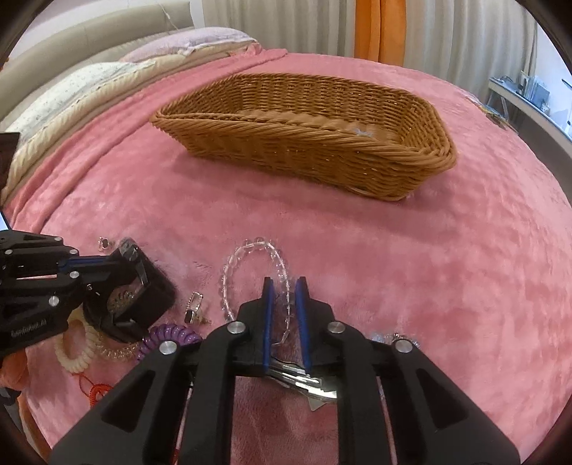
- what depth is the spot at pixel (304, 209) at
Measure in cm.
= 16.4
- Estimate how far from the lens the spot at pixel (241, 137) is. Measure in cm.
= 16.1
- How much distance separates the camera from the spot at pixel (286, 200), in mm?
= 171
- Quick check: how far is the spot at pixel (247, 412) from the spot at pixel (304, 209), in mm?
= 140
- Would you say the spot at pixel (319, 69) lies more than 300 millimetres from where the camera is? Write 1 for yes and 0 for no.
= 1
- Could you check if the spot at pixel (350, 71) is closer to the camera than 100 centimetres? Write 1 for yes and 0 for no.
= 1
